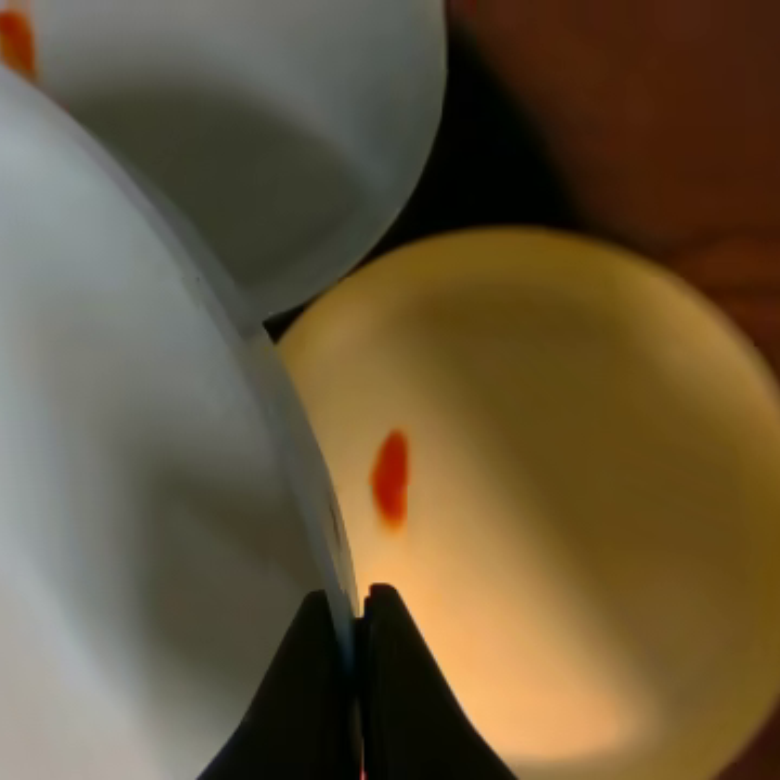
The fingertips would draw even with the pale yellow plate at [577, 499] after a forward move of 13.8cm.
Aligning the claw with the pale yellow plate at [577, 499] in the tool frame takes 8.6cm to the right and 6.8cm down.
